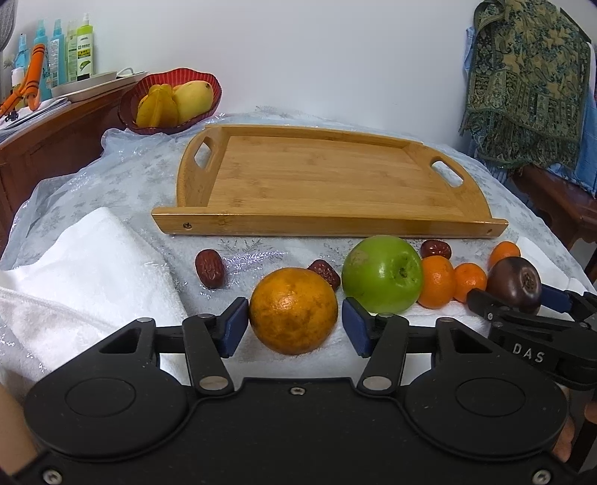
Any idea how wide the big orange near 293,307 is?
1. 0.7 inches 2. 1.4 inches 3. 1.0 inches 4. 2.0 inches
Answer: 4. 2.0 inches
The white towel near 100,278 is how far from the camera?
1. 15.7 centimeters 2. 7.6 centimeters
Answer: 1. 15.7 centimeters
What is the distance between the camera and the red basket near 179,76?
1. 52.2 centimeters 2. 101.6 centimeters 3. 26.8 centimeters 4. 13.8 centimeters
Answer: 1. 52.2 centimeters
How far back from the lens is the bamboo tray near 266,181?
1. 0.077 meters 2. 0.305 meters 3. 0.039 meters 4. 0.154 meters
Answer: 2. 0.305 meters
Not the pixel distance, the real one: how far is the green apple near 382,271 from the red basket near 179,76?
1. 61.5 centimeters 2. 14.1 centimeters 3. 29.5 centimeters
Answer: 1. 61.5 centimeters
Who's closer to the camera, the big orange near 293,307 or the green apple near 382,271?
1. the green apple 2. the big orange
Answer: 2. the big orange
